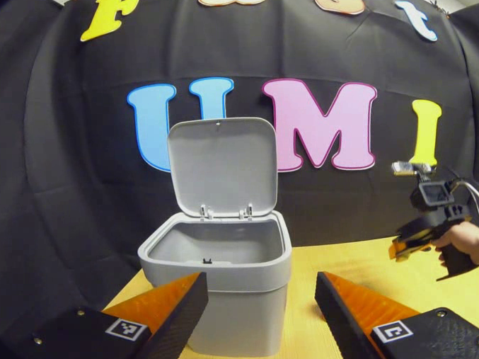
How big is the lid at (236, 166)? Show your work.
True span: about 19.6 cm
Edges: (170, 169), (277, 165)
Span in the image = sqrt((277 - 170)^2 + (169 - 165)^2) = 107 px
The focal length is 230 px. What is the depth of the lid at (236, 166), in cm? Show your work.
Depth = focal length * true span / span in the image = 230 * 19.6 / 107 = 42.1 cm
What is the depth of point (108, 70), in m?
0.537
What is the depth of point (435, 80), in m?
0.567
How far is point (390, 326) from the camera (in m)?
0.065
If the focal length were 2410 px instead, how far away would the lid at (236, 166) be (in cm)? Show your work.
Depth = focal length * true span / span in the image = 2410 * 19.6 / 107 = 441.5 cm
